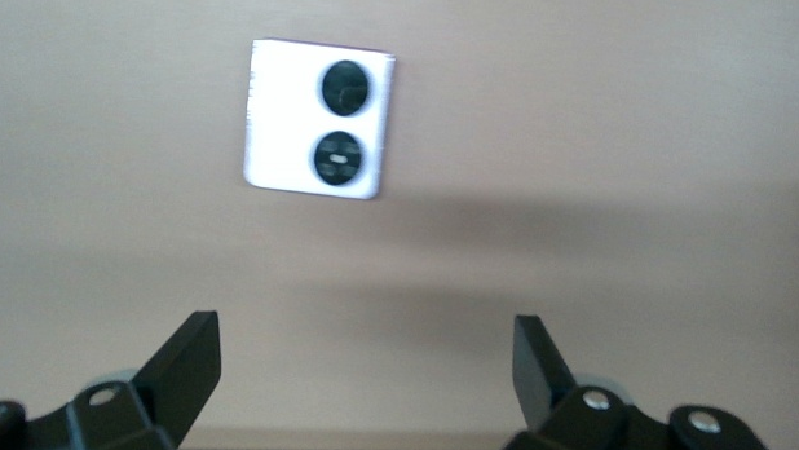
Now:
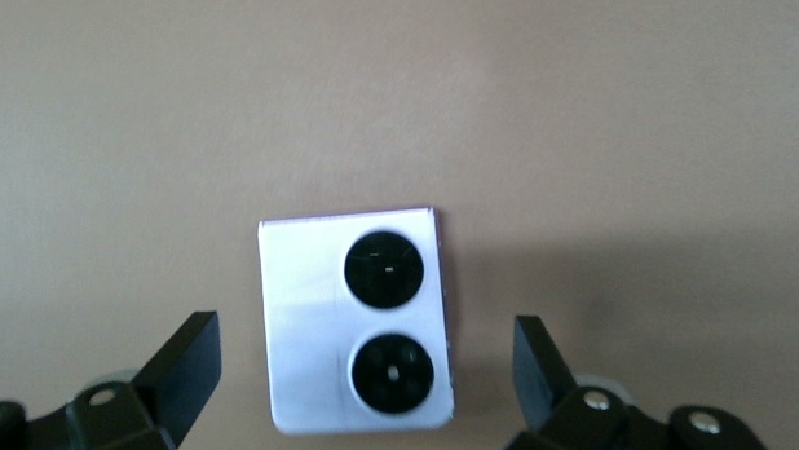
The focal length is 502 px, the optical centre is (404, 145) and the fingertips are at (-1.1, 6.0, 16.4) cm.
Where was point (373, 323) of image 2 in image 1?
[332, 123]
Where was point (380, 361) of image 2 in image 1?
[330, 149]
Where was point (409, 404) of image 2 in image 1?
[345, 180]
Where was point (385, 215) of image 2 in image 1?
[356, 52]
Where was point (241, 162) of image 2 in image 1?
out of view
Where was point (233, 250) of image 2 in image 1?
[229, 56]
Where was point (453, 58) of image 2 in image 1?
out of view
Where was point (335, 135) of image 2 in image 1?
out of view
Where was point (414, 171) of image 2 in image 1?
[380, 26]
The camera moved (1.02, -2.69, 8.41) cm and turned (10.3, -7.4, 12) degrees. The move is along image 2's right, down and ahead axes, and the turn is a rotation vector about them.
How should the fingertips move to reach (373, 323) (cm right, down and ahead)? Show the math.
Same point in image 1: (332, 123)
Lens distortion: small
Corrected for the turn = (332, 123) rotated by (-10.3, 7.4, -12) degrees = (403, 222)
Shift in y = 222 - 323 = -101 px
Pixels from centre = 222 - 145 = 77 px
Depth = (focal length * move down - pixels from centre * move ahead) / shift = (502 * (-2.69) - 77 * 8.41) / (-101) = (-1350.38 - 647.57) / (-101) = -1997.95 / (-101) = 19.8 cm
Right of the camera = (x - centre x) * depth / focal length = (373 - 404) * 19.8 / 502 = -1.2 cm
Down from the camera = (y - centre y) * depth / focal length = (323 - 145) * 19.8 / 502 = 7.0 cm
Offset = (right, down, depth) - fingertips = (-1.2, 7.0, 19.8) - (-1.1, 6.0, 16.4) = (-0.1, 1.0, 3.4) cm
Between the fingers? no
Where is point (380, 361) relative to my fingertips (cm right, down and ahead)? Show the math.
Same point in image 1: (330, 149)
Lens distortion: small
Corrected for the turn = (330, 149) rotated by (-10.3, 7.4, -12) degrees = (406, 248)
Shift in y = 248 - 361 = -113 px
Pixels from centre = 248 - 145 = 103 px
Depth = (focal length * move down - pixels from centre * move ahead) / shift = (502 * (-2.69) - 103 * 8.41) / (-113) = (-1350.38 - 866.23) / (-113) = -2216.61 / (-113) = 19.6 cm
Right of the camera = (x - centre x) * depth / focal length = (380 - 404) * 19.6 / 502 = -0.9 cm
Down from the camera = (y - centre y) * depth / focal length = (361 - 145) * 19.6 / 502 = 8.4 cm
Offset = (right, down, depth) - fingertips = (-0.9, 8.4, 19.6) - (-1.1, 6.0, 16.4) = (0.2, 2.4, 3.2) cm
Between the fingers? no
